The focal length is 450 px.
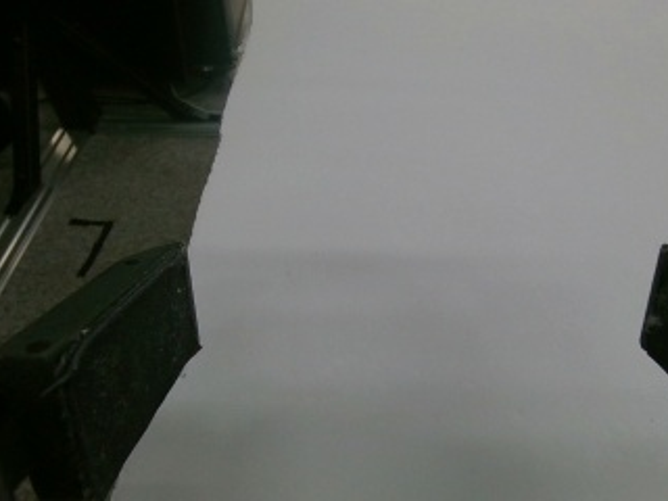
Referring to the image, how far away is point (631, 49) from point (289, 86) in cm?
23.5

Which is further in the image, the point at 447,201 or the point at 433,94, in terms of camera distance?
the point at 433,94

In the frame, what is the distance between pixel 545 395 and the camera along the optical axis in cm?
13.2

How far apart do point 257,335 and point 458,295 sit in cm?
7.0

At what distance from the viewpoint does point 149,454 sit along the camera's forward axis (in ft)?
0.41

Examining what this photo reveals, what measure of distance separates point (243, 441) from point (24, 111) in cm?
134.0

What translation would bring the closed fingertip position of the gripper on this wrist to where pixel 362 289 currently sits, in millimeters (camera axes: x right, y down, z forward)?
(-9, 7, 48)

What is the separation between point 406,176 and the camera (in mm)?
199

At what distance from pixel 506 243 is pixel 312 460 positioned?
4.23 inches

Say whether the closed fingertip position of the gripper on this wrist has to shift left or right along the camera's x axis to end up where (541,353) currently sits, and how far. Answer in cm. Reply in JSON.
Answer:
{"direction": "right", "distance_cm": 4.8}

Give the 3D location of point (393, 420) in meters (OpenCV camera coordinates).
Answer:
(0.017, 0.049, 0.128)

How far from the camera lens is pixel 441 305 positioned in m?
0.15

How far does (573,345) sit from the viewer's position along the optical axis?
0.14 meters

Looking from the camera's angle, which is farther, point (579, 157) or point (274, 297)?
point (579, 157)

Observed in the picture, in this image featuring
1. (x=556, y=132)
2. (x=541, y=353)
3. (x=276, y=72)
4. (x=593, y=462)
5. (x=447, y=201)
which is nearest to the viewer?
(x=593, y=462)

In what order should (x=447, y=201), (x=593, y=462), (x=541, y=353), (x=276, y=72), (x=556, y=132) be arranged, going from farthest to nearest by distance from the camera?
(x=276, y=72) > (x=556, y=132) > (x=447, y=201) > (x=541, y=353) > (x=593, y=462)

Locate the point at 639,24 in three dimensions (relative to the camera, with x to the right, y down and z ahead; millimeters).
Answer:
(229, -170, 318)

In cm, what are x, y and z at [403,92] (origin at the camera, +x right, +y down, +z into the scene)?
(3.9, -8.7, 24.6)

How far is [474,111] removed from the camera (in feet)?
0.77

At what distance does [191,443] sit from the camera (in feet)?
0.41

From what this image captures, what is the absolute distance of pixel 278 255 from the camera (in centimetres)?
16.9

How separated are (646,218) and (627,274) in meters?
0.04

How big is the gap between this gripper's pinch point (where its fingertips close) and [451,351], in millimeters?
44

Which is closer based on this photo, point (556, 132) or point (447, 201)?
point (447, 201)

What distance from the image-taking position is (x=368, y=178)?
0.20 meters

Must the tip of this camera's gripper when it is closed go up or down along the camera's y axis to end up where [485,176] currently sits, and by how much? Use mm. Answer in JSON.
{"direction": "up", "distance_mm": 40}

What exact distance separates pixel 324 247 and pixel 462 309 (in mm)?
56
